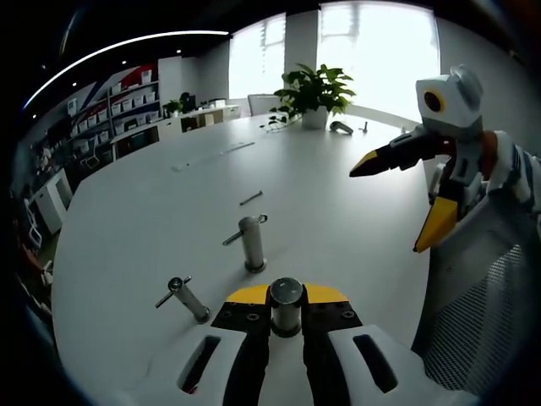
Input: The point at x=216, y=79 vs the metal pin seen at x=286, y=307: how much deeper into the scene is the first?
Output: 3.472 metres.
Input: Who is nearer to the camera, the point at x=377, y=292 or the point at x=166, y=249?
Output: The closer one is the point at x=377, y=292.
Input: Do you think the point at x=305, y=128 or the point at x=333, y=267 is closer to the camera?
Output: The point at x=333, y=267 sits closer.
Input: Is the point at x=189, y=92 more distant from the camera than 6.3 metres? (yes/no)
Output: no
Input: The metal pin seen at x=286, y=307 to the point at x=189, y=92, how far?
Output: About 5.823 metres apart.
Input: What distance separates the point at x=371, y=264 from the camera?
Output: Its depth is about 0.199 metres.
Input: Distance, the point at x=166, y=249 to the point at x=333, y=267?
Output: Best guess: 0.224 metres.
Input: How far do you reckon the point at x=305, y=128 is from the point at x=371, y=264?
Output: About 0.789 metres, straight-line.
